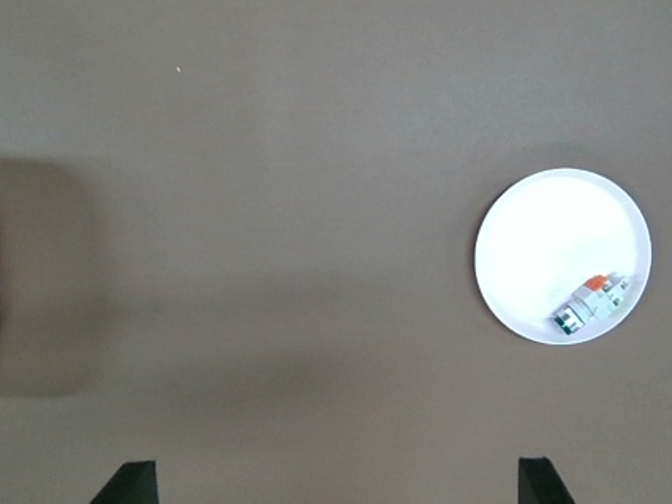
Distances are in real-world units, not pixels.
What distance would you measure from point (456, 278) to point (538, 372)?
13.7cm

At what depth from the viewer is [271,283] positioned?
662 millimetres

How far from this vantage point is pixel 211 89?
0.65 metres

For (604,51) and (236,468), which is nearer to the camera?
(604,51)

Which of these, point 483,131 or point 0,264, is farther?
point 0,264

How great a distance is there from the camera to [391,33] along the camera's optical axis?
62.7 cm

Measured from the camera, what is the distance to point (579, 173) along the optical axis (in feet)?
2.02

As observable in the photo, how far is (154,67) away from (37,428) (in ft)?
1.36

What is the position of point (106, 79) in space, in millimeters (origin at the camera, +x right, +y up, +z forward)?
(-238, 180, 652)

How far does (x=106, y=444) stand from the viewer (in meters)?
0.69

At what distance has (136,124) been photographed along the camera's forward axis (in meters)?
0.66

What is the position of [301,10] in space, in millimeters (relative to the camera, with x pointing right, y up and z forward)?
(-35, 249, 631)

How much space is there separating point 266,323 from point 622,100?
1.456ft

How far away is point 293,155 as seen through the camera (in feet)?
2.12

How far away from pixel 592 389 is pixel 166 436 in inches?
18.50

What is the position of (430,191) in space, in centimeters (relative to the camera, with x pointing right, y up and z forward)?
(10.1, 6.3, 64.1)

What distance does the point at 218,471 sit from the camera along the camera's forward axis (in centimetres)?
68.8

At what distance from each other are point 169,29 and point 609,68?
458mm

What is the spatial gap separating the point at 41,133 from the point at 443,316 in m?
0.47

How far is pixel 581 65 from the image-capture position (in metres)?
0.62

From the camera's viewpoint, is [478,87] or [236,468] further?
[236,468]
